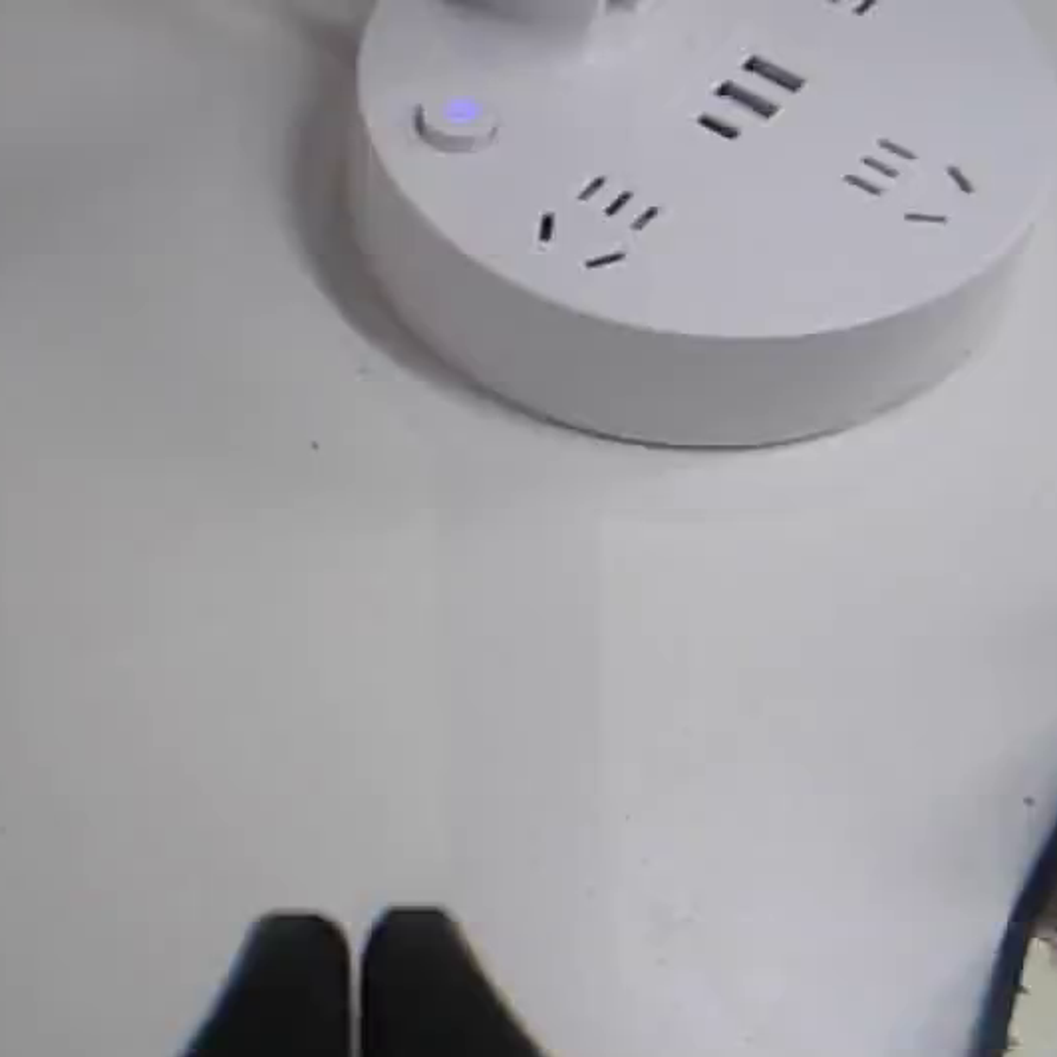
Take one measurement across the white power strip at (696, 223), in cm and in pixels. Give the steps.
True size ≈ 13.6 cm
Edges: (356, 223), (1034, 223)
Size in pixels = 1034 − 356 = 678 px
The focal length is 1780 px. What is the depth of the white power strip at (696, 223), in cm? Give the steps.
Depth = focal length × true size / size in pixels = 1780 × 13.6 / 678 = 35.7 cm
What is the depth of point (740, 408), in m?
0.353
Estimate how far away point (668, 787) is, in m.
0.317
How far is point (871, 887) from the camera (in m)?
0.306
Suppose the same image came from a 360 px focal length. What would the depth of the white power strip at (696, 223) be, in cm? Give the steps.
Depth = focal length × true size / size in pixels = 360 × 13.6 / 678 = 7.2 cm
